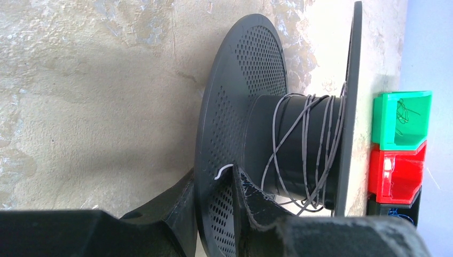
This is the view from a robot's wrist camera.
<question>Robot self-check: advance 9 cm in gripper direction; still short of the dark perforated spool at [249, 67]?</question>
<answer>no</answer>
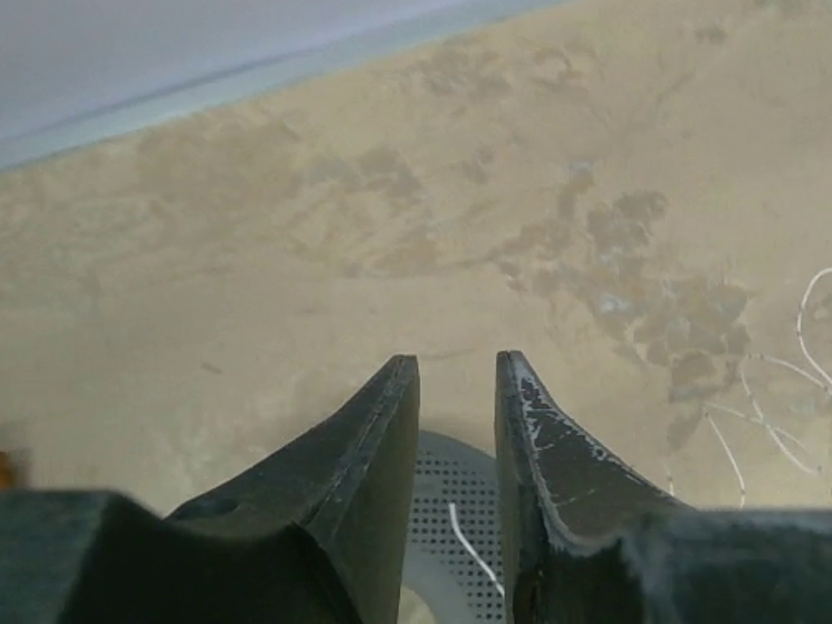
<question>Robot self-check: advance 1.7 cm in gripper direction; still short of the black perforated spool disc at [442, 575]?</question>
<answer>yes</answer>
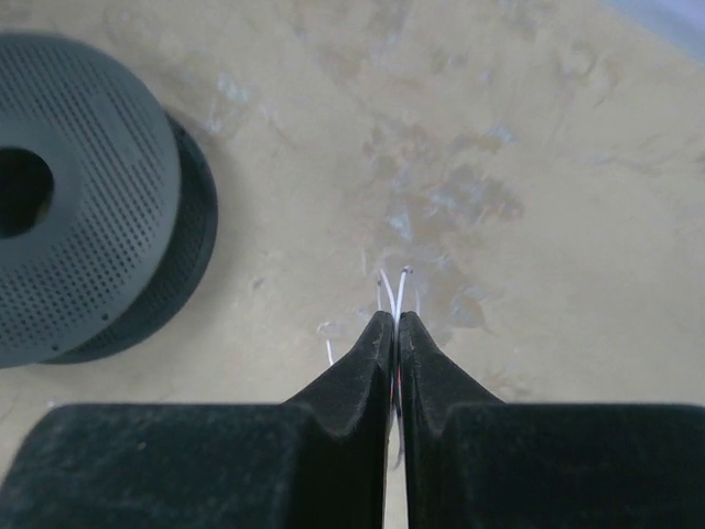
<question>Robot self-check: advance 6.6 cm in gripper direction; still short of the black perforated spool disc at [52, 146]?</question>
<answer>yes</answer>
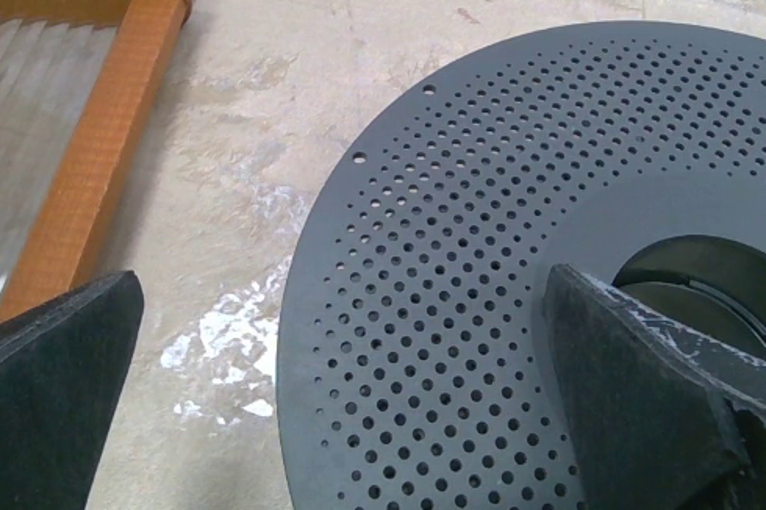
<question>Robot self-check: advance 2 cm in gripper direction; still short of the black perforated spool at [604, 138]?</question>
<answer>yes</answer>
